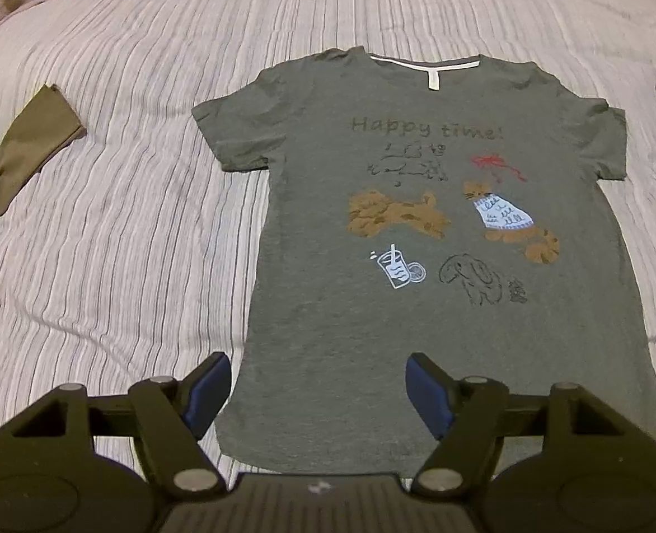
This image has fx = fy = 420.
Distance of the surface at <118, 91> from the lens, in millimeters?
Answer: 558
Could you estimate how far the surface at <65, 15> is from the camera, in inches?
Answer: 24.1
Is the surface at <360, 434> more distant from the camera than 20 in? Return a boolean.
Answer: False
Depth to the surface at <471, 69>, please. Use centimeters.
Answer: 58.1
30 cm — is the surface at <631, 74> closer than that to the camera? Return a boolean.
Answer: False
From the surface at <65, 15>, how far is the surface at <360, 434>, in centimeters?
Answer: 91.4
